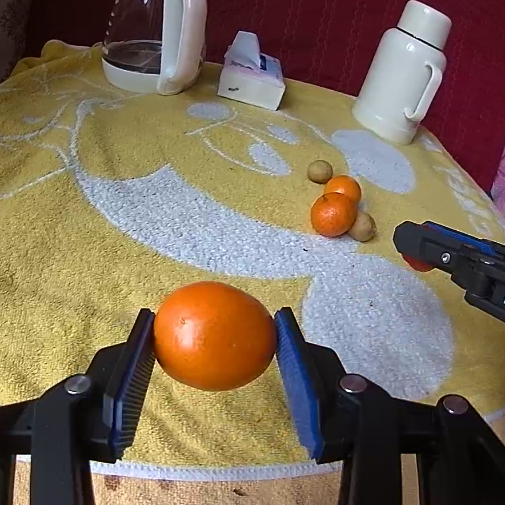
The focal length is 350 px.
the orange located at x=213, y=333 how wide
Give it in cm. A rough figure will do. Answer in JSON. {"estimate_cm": 4}
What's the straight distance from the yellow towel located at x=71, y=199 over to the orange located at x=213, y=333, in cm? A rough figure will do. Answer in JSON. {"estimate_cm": 21}
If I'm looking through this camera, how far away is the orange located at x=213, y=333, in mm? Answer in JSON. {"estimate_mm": 98}
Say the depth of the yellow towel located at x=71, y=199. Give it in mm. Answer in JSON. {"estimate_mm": 268}
